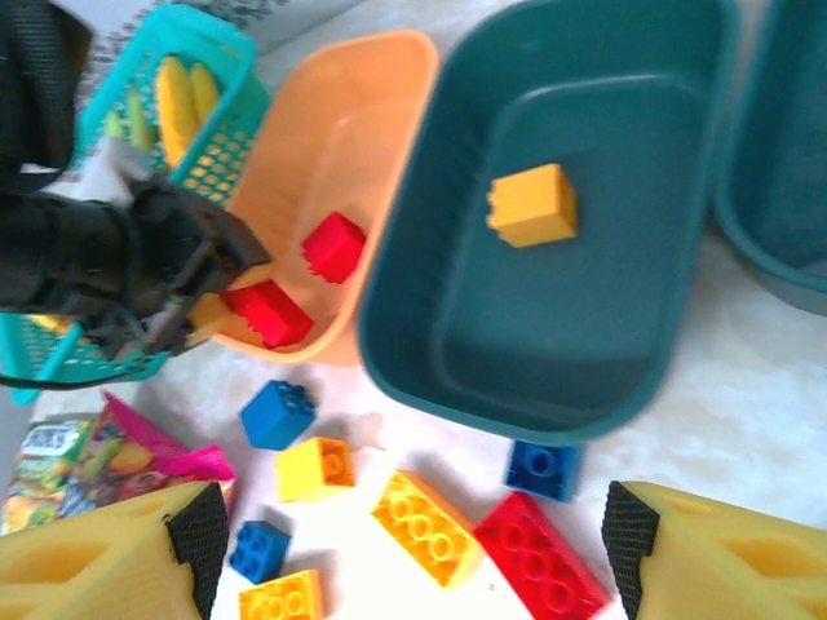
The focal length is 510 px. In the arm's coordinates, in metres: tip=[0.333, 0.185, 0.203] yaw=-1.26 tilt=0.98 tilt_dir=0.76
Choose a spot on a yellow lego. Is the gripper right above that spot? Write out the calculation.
Yellow lego: pixel (533, 207)
Spot straight below the gripper: (633, 517)
Offset right in the image ≈ -0.020 m
Offset up in the image ≈ 0.163 m
Image right, in the arm's axes = (cos(yaw), sin(yaw)) = (cos(-1.26), sin(-1.26)) = (0.306, -0.952)
Image up, in the arm's axes = (-sin(yaw), cos(yaw)) = (0.952, 0.306)
Move = offset right × image right + offset up × image up = -0.020 × (0.306, -0.952) + 0.163 × (0.952, 0.306) = (0.149, 0.069) m
Goal = tip + move = (0.333, 0.185) + (0.149, 0.069) = (0.482, 0.254) m
Distance to move = √(0.149² + 0.069²) = 0.164 m
Lined up (within 0.02 m)? 0.164 ≥ 0.02, so no
